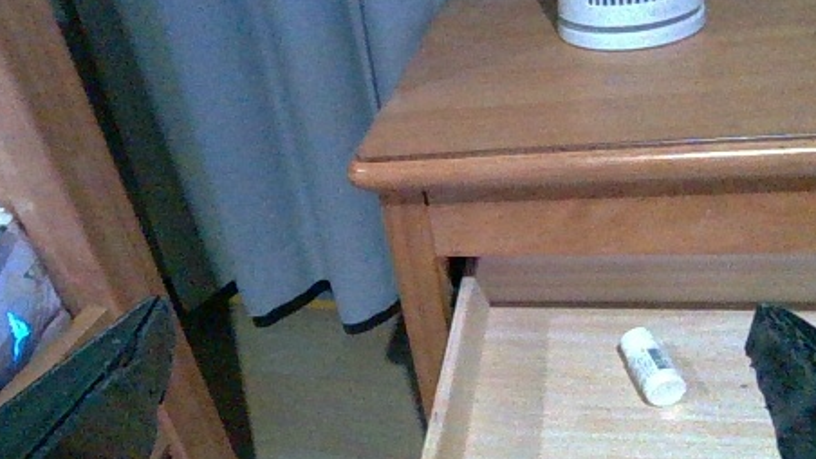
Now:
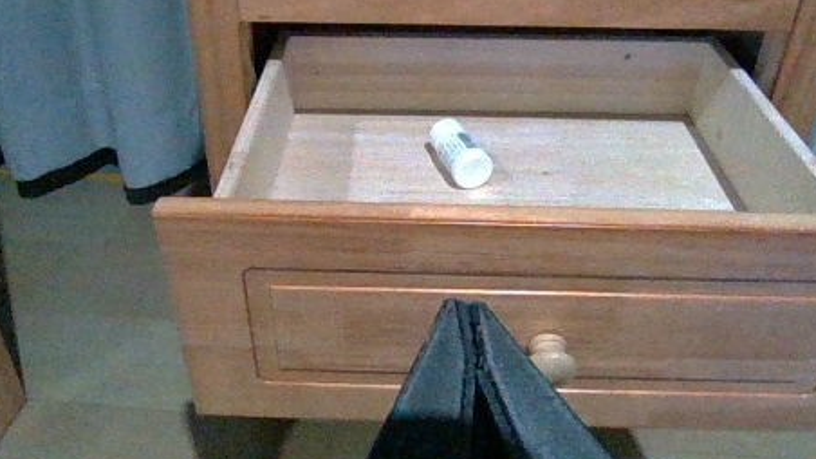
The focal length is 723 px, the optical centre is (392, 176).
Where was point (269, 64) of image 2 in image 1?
[464, 282]
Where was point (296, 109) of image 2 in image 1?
[493, 304]
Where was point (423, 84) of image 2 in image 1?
[612, 279]
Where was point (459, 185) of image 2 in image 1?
[651, 403]
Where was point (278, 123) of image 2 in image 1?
[476, 336]
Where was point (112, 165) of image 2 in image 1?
[328, 293]
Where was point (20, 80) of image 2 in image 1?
[251, 236]
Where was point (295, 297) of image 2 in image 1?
out of view
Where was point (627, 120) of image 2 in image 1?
out of view
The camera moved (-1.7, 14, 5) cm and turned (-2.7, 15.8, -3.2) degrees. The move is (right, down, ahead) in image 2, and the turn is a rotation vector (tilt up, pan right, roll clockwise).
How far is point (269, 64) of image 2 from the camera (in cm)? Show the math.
Same point in image 1: (464, 282)
Lens distortion: small
Without the rotation = (464, 282) rotated by (2.7, -15.8, 3.2) degrees = (258, 247)
Shift in y = 247 - 64 = 183 px
Pixels from centre = 247 - 176 = 71 px
Depth = (focal length * move down - pixels from centre * move ahead) / shift = (723 * 14 - 71 * 5) / 183 = (10122 - 355) / 183 = 9767 / 183 = 53.4 cm
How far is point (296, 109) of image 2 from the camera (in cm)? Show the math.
Same point in image 1: (493, 304)
Lens distortion: small
Without the rotation = (493, 304) rotated by (2.7, -15.8, 3.2) degrees = (286, 269)
Shift in y = 269 - 109 = 160 px
Pixels from centre = 269 - 176 = 93 px
Depth = (focal length * move down - pixels from centre * move ahead) / shift = (723 * 14 - 93 * 5) / 160 = (10122 - 465) / 160 = 9657 / 160 = 60.4 cm
